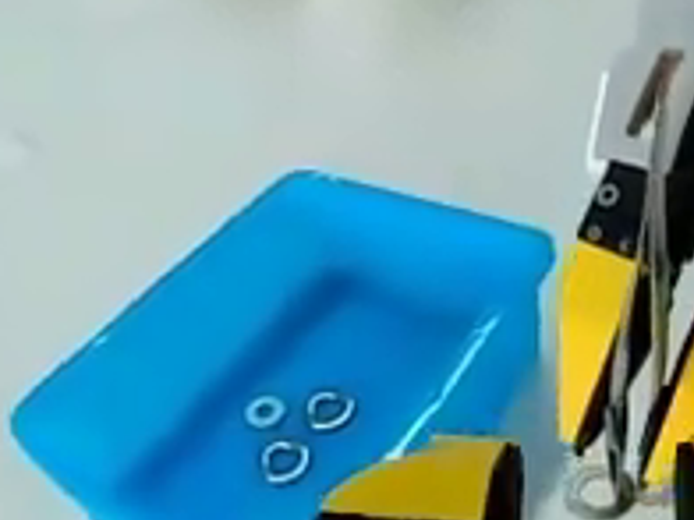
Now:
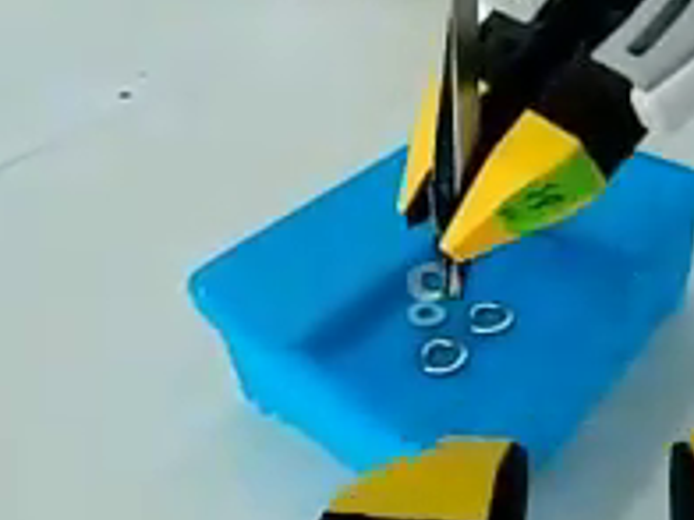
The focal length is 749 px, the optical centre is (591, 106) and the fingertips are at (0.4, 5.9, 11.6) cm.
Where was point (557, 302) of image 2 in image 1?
[398, 384]
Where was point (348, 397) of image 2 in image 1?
[190, 517]
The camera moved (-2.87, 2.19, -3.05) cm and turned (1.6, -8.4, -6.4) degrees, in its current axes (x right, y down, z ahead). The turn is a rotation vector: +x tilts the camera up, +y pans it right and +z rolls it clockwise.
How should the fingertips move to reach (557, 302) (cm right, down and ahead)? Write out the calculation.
Same point in image 1: (398, 384)
Lens distortion: too large to triangulate
Depth by eye ≈ 29.5 cm
Right of the camera ≈ -1.4 cm
Down from the camera ≈ 7.9 cm
From the fingertips = (right, down, depth) - fingertips = (-1.4, 7.9, 29.5) - (0.4, 5.9, 11.6) = (-1.8, 2.0, 17.9) cm
Between the fingers? no
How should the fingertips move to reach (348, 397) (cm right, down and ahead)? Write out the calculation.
Same point in image 1: (190, 517)
Lens distortion: too large to triangulate
Depth by eye ≈ 17.9 cm
Right of the camera ≈ -6.4 cm
Down from the camera ≈ 7.7 cm
From the fingertips = (right, down, depth) - fingertips = (-6.4, 7.7, 17.9) - (0.4, 5.9, 11.6) = (-6.8, 1.8, 6.3) cm
Between the fingers? no
